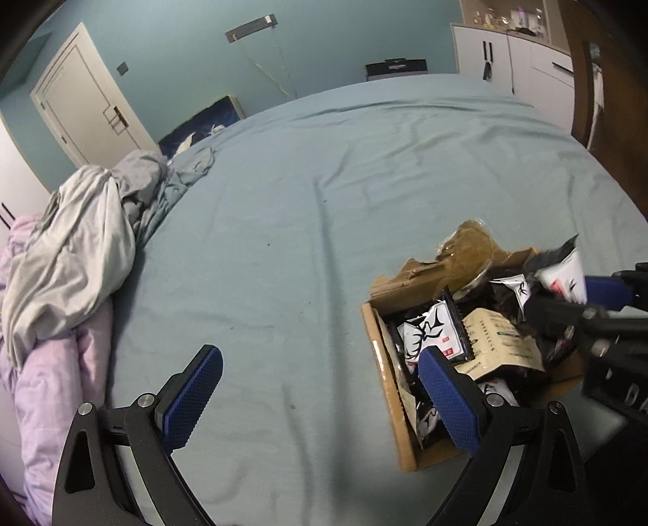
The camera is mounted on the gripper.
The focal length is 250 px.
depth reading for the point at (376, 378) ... 219 millimetres
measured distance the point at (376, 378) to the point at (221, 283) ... 246 millimetres
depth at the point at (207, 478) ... 193 millimetres
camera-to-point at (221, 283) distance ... 340 millimetres
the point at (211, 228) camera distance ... 425 millimetres
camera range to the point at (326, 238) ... 330 millimetres
